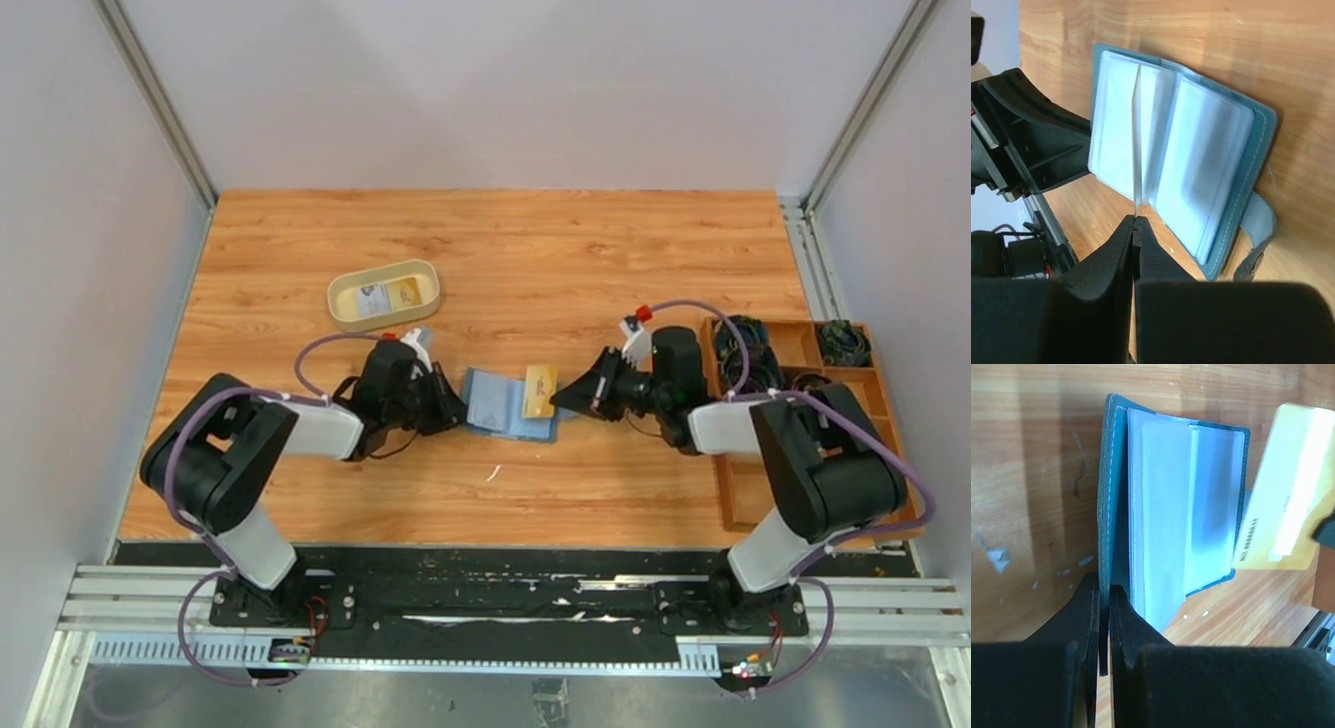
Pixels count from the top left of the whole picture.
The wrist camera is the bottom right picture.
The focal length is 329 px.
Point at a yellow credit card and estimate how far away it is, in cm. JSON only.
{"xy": [1304, 489], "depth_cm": 17.2}
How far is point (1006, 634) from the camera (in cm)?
12.8
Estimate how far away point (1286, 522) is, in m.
0.178
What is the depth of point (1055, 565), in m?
0.138
